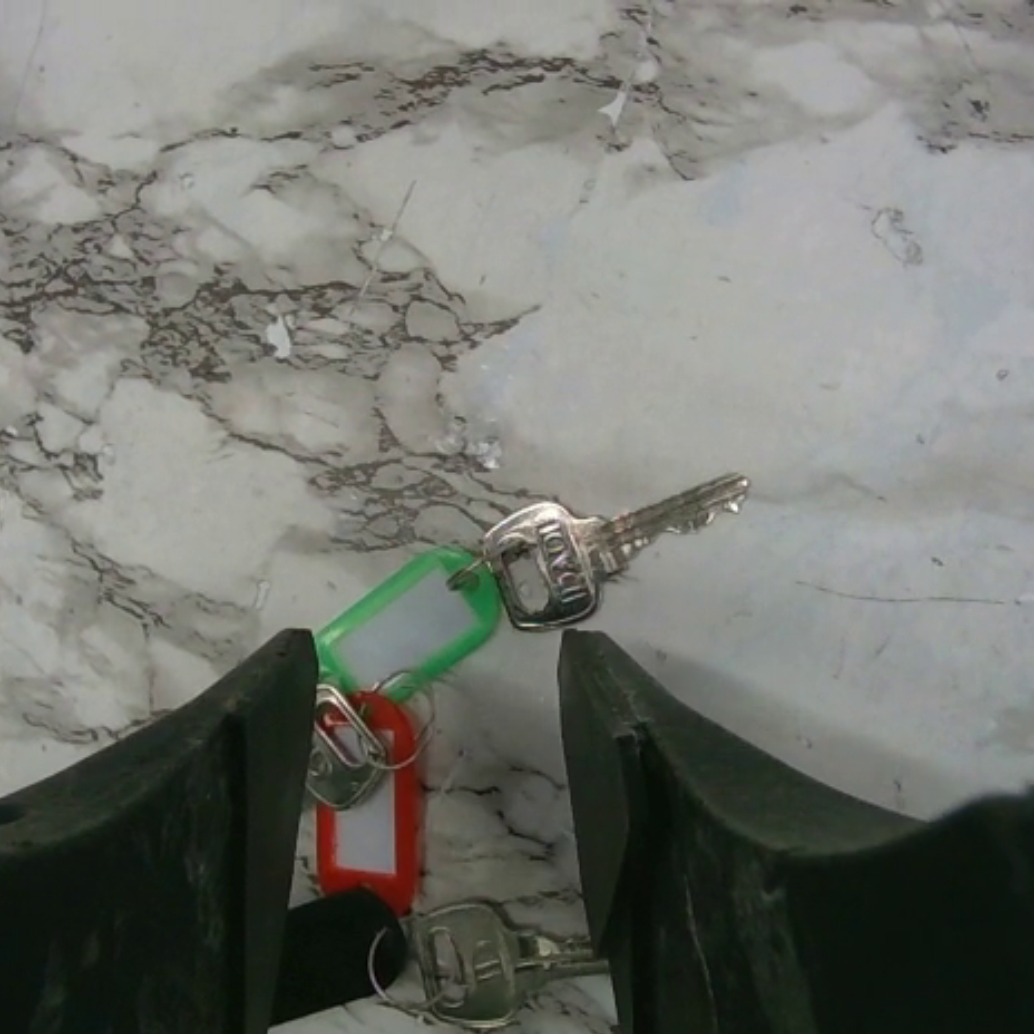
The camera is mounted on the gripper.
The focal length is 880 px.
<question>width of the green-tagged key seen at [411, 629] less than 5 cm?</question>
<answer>Yes.</answer>
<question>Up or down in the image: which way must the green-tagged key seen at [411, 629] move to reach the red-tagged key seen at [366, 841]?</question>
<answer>Down.</answer>
